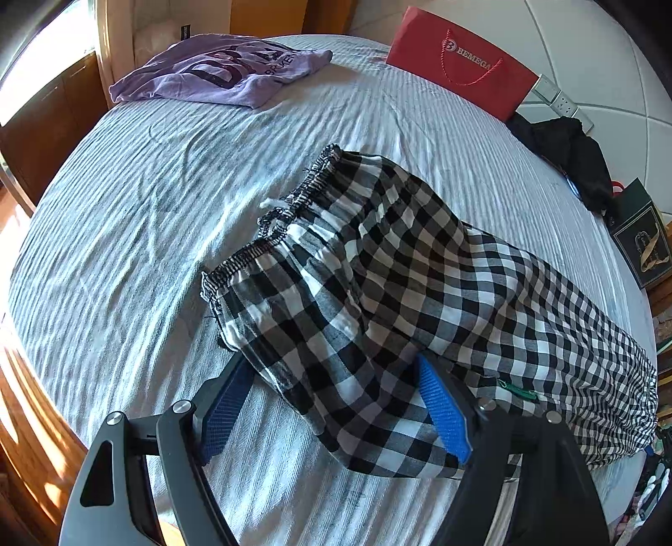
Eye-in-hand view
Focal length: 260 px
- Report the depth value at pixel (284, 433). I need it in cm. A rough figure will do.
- It's about 11 cm away.
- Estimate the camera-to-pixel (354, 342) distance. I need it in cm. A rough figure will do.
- Depth: 10 cm.
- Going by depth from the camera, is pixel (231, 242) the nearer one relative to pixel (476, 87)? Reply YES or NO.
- YES
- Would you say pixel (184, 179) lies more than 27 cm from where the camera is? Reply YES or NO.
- NO
